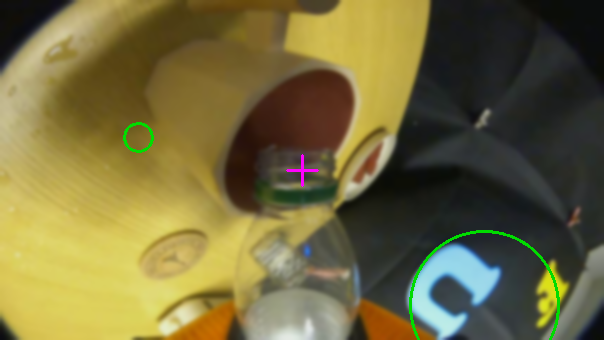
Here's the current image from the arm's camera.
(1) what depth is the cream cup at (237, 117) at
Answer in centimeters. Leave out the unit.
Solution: 6.0
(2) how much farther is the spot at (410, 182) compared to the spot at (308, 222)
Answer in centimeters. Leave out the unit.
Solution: 61.4
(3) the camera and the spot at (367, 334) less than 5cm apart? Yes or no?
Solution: no
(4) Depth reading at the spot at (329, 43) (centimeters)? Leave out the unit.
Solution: 22.2
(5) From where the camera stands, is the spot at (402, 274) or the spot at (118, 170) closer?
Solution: spot at (118, 170)
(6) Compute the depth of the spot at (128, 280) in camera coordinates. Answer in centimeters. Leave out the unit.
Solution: 18.1
